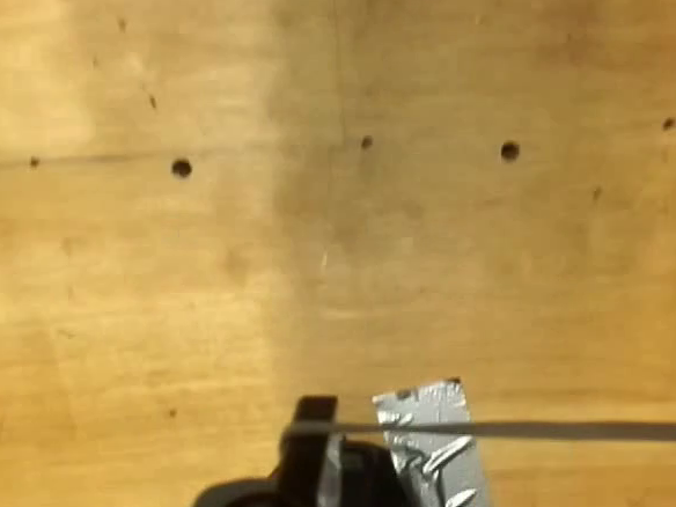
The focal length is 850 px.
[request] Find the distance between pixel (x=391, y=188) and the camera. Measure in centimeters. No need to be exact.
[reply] 42 centimeters
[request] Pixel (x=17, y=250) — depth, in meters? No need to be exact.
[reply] 0.44 meters
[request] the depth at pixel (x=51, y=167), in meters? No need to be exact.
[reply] 0.42 meters
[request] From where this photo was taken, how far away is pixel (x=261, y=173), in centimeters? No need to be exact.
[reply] 42 centimeters
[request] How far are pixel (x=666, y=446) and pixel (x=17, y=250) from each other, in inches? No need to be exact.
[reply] 14 inches
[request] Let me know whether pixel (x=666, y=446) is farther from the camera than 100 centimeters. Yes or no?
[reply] no
